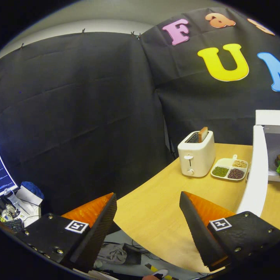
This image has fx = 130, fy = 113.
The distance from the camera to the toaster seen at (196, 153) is 444 millimetres.
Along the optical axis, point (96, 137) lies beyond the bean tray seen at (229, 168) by 304 millimetres.
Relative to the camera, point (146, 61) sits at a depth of 901 millimetres.
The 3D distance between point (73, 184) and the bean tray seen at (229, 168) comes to 847 millimetres.
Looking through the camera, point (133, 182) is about 902 millimetres away.
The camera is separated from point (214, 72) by 595 millimetres.
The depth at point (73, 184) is 666 millimetres.
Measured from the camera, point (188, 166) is 485 millimetres away.
